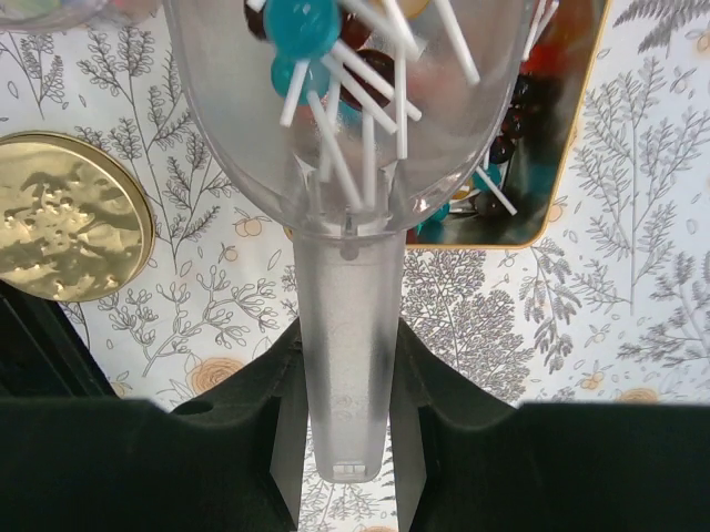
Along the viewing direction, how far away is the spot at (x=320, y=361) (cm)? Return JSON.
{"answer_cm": 11.6}
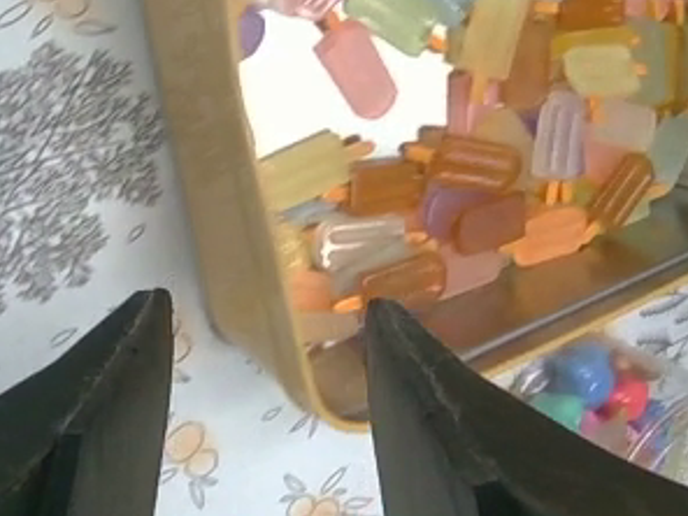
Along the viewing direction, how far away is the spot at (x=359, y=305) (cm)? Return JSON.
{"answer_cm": 25.3}
